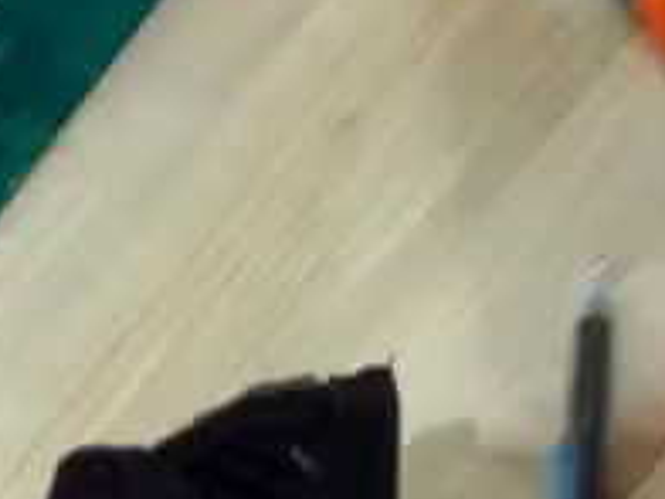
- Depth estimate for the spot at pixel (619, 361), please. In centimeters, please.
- Roughly 37.0 centimeters from the viewpoint.
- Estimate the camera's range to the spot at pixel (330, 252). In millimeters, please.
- 400 millimeters.
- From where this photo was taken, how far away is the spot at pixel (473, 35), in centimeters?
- About 40.8 centimeters.
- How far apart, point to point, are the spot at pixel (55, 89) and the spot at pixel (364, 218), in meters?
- Straight line: 0.120 meters.
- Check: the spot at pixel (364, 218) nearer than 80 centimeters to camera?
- Yes.
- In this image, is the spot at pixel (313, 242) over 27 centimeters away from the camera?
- Yes.
